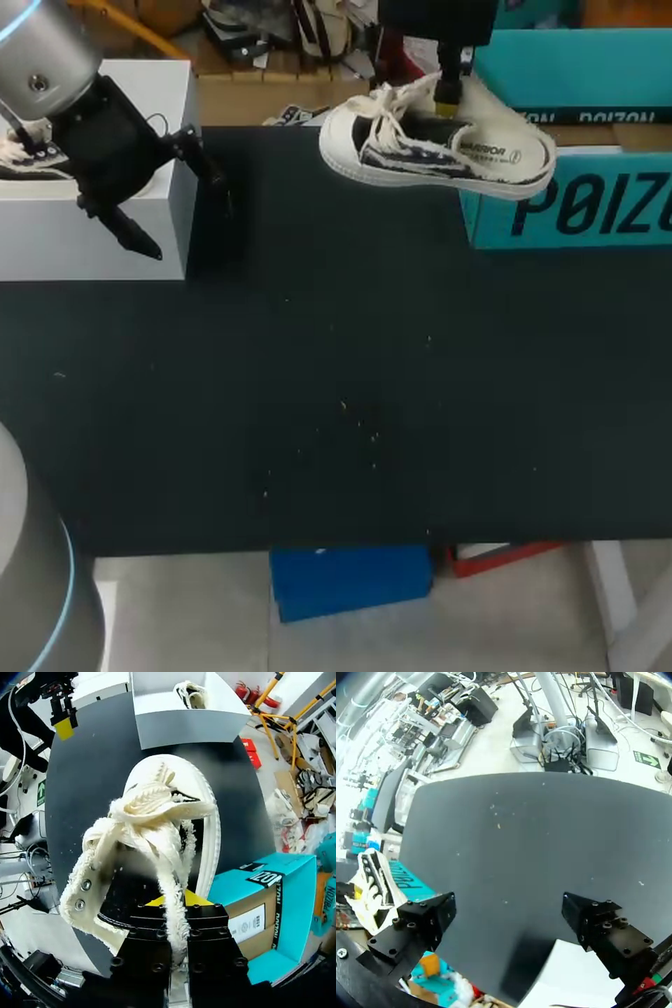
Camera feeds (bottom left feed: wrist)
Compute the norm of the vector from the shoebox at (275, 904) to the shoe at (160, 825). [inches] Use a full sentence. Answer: The direct distance between the shoebox at (275, 904) and the shoe at (160, 825) works out to 19.3 inches.
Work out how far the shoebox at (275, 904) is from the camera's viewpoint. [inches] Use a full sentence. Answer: The distance from the camera to the shoebox at (275, 904) is 13.9 inches.
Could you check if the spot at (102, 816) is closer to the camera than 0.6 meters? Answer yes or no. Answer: Yes.
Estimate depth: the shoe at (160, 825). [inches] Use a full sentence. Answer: From the lens, the shoe at (160, 825) is about 3.7 inches away.
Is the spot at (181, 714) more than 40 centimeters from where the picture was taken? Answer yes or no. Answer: No.
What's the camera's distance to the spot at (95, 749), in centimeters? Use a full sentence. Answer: The distance from the camera to the spot at (95, 749) is 36.1 centimeters.
